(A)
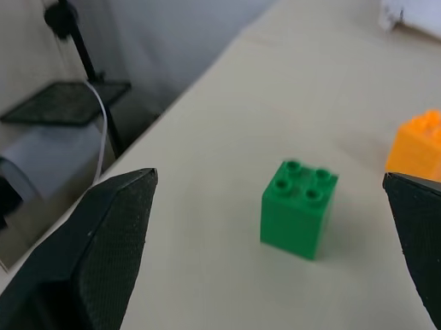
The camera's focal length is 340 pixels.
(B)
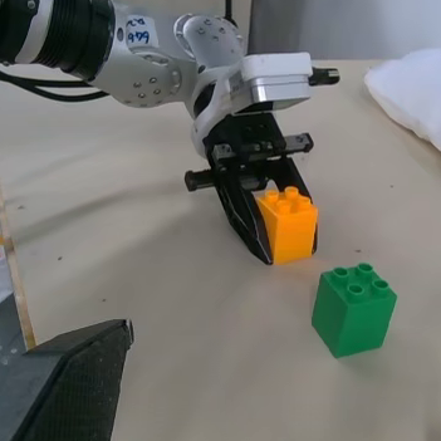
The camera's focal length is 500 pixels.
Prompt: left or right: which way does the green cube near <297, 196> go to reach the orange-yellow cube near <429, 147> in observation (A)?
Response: Right.

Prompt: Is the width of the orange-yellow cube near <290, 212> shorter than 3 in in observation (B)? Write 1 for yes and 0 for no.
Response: 1

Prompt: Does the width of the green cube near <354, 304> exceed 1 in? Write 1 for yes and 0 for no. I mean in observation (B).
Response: 1

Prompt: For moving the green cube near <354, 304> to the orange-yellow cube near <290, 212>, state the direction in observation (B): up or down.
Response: Up.

